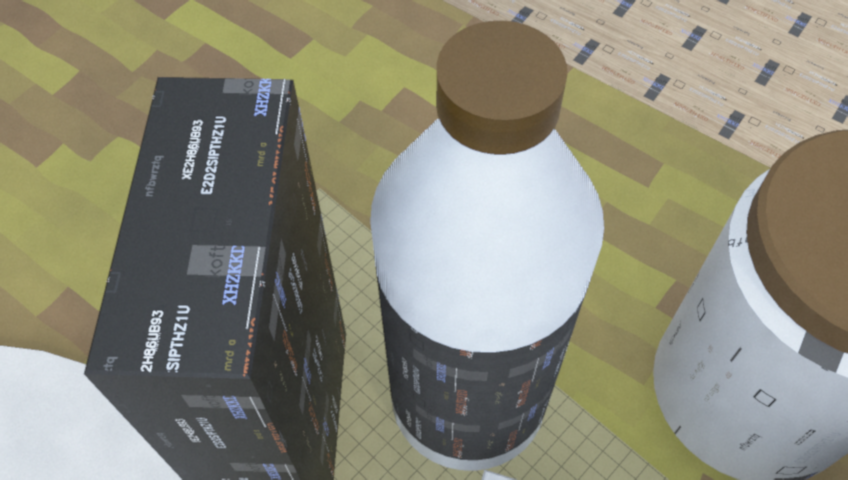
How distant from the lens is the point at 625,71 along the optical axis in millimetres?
1628

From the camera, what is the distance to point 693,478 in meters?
0.358

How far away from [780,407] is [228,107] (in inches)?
8.03

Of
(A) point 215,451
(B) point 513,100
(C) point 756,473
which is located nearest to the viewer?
(B) point 513,100

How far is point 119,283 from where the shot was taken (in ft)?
0.684

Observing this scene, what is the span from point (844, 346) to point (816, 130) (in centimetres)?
144.7

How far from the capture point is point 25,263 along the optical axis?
41.4cm

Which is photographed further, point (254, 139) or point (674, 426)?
point (674, 426)

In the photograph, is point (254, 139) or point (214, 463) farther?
point (214, 463)

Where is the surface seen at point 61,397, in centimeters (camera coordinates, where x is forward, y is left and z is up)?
(36.4, 15.4, -6.7)

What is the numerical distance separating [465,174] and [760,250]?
0.107 metres

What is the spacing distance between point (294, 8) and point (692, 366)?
308 millimetres

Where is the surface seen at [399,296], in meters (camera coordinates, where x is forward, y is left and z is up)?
(0.246, 0.007, -0.016)

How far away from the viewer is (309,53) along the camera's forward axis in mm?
481

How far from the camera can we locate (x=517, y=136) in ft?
0.639

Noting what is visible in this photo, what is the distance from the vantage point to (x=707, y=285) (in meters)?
0.302

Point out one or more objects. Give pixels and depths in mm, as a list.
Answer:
- box (224, 290): 207 mm

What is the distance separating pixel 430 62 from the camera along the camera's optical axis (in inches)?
18.76
